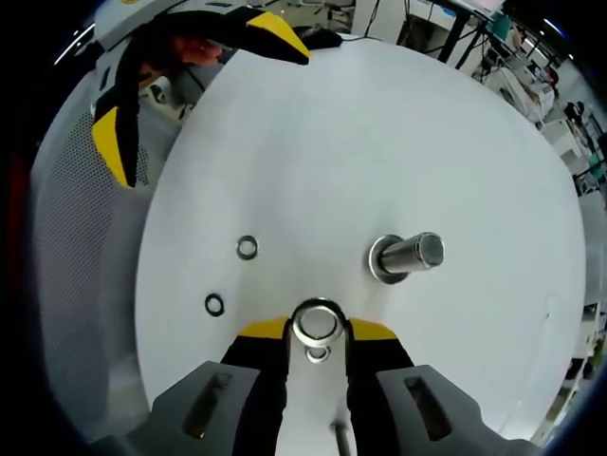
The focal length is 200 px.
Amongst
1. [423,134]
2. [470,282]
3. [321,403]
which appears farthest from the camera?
[423,134]

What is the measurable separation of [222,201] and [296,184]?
65 mm

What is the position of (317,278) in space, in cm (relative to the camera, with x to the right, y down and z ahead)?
(0.5, 3.4, 14.7)

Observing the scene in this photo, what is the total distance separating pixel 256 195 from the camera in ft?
0.53

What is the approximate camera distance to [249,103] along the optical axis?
187mm

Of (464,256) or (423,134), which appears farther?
(423,134)

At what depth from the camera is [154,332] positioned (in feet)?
0.44

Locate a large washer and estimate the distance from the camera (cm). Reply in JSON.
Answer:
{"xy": [333, 322], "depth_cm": 12.7}

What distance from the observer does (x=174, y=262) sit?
14.8 cm

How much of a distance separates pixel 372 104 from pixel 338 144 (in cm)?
7.7

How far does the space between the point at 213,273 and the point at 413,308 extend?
16.5 centimetres

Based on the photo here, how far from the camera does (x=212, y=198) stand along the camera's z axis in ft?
0.53

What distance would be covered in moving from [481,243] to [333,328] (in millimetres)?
172

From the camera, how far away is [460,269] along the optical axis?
14.8cm

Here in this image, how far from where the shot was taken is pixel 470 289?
0.472 ft

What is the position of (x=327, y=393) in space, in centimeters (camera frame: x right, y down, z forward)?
(1.4, 13.2, 12.6)

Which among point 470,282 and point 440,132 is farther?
point 440,132

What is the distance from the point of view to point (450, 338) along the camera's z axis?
0.13m
